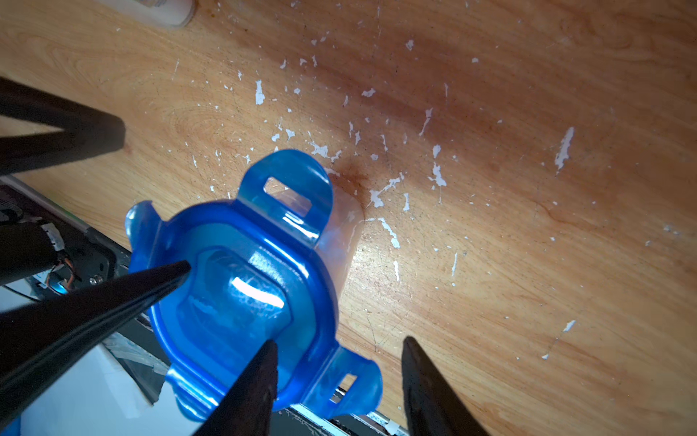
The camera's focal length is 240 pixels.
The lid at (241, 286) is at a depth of 94 mm.
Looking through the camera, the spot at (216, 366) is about 108 mm away.
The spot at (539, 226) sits 198 mm from the camera.
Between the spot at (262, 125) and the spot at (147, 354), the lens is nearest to the spot at (262, 125).
